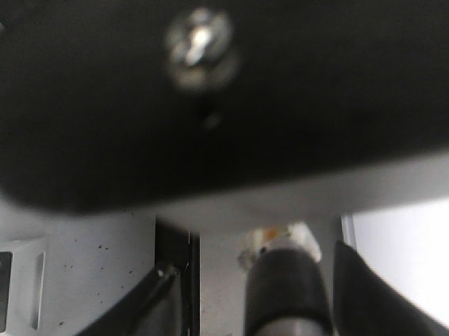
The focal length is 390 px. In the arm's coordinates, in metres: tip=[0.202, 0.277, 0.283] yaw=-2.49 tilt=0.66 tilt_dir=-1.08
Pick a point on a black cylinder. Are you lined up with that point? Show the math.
Black cylinder: at (286, 309)
Spot straight below the gripper: (261, 288)
Error right in the picture ≈ 0.002 m
Error up in the picture ≈ -0.005 m
Picture right, in the arm's axes = (cos(yaw), sin(yaw)) = (cos(-2.49), sin(-2.49)) = (-0.795, -0.606)
Picture up, in the arm's axes = (-sin(yaw), cos(yaw)) = (0.606, -0.795)
Move = error right * picture right + error up * picture up = 0.002 * (-0.795, -0.606) + (-0.005) * (0.606, -0.795) = (-0.005, 0.003) m
New position = tip + move = (0.202, 0.277) + (-0.005, 0.003) = (0.197, 0.280) m
Length of the move = sqrt((-0.005)^2 + 0.003^2) = 0.006 m
Lined up (within 0.02 m)? 0.006 < 0.02, so yes
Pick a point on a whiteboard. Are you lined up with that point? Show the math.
Whiteboard: at (428, 261)
Spot straight below the gripper: (261, 288)
Error right in the picture ≈ 0.196 m
Error up in the picture ≈ 0.030 m
Picture right, in the arm's axes = (cos(yaw), sin(yaw)) = (cos(-2.49), sin(-2.49)) = (-0.795, -0.606)
Picture up, in the arm's axes = (-sin(yaw), cos(yaw)) = (0.606, -0.795)
Move = error right * picture right + error up * picture up = 0.196 * (-0.795, -0.606) + 0.030 * (0.606, -0.795) = (-0.138, -0.143) m
New position = tip + move = (0.202, 0.277) + (-0.138, -0.143) = (0.064, 0.134) m
Length of the move = sqrt((-0.138)^2 + (-0.143)^2) = 0.199 m
Lined up (within 0.02 m)? 0.199 >= 0.02, so no
